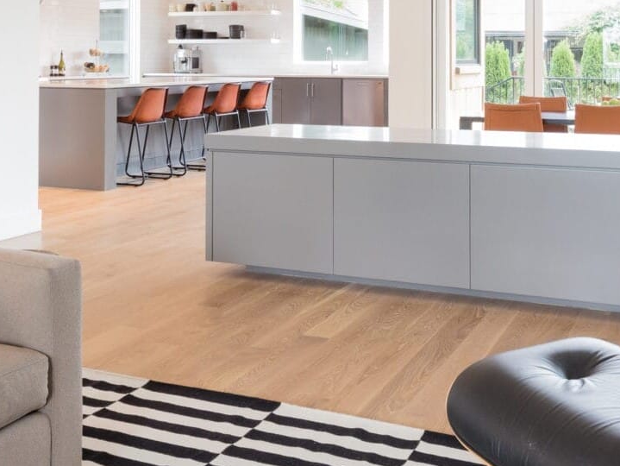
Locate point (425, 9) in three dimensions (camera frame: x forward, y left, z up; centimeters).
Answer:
(853, -112, 217)

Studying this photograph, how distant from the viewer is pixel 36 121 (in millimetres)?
6091

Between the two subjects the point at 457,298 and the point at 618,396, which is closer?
the point at 618,396

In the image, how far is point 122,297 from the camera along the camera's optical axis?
4.40 meters

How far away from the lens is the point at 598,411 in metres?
1.74

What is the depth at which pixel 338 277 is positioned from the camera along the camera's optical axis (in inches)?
178

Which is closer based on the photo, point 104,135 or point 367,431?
point 367,431

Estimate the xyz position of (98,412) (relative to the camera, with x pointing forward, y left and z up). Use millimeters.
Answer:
(2950, 658, -561)

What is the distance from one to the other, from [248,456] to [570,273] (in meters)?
1.90

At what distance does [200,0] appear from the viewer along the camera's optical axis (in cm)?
1270

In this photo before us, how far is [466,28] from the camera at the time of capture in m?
8.64

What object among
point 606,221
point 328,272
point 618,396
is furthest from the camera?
point 328,272

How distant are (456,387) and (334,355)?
1465 millimetres

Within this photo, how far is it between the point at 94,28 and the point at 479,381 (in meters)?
10.6

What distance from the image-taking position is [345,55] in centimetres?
1196

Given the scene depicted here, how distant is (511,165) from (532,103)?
2.37 meters

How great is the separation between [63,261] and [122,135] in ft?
22.7

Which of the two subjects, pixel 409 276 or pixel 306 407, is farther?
pixel 409 276

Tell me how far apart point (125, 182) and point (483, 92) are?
3.56m

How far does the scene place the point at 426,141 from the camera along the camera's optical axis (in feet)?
13.7

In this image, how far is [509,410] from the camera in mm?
1827

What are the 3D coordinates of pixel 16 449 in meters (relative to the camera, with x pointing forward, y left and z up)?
(2.08, 0.64, -0.47)

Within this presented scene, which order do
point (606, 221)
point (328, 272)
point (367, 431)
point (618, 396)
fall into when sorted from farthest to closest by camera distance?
point (328, 272) > point (606, 221) > point (367, 431) > point (618, 396)
